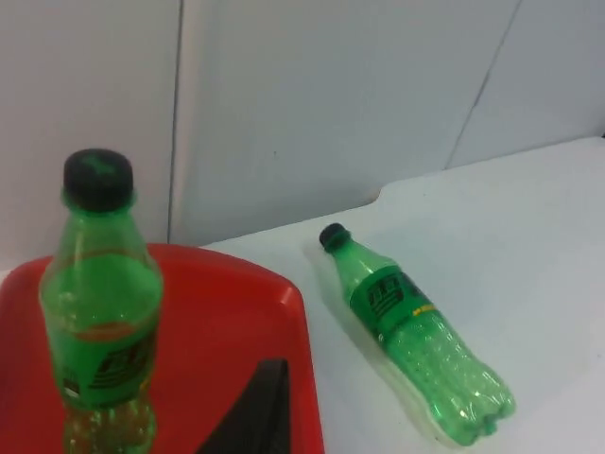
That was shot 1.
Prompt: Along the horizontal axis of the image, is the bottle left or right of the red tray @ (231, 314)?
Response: Right.

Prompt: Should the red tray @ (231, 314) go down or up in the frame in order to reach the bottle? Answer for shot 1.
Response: Down.

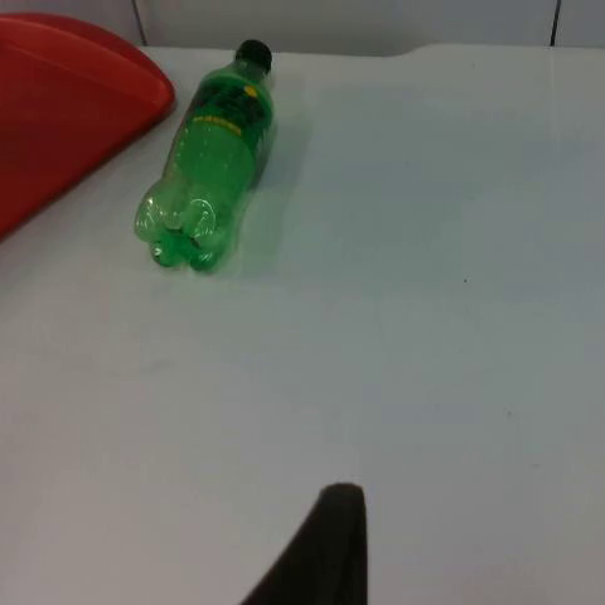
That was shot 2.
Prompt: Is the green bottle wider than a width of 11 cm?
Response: No.

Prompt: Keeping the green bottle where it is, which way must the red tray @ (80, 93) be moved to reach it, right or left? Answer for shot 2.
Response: Right.

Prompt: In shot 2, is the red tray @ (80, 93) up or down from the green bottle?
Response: Up.

